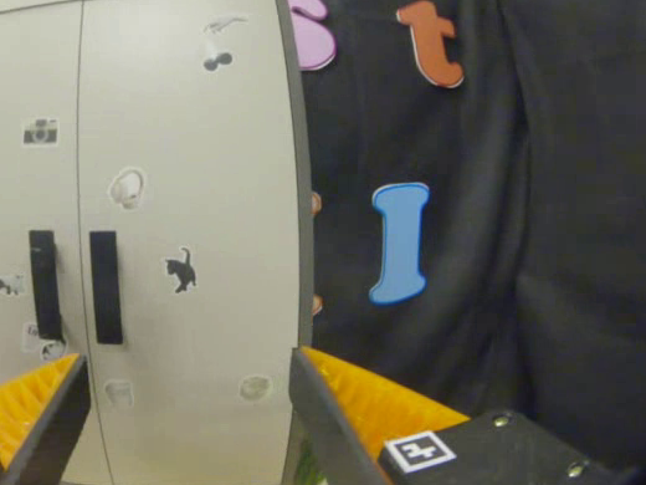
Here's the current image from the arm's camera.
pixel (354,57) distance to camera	0.831 meters.
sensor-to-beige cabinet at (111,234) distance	0.369 meters.
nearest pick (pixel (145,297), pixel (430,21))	Pixel (145,297).
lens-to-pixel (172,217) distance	0.406 meters.
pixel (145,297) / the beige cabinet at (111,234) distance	0.091 meters.
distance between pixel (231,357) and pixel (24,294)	0.259 meters.
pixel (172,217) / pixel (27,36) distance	0.325 meters.
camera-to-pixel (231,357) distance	0.445 meters.
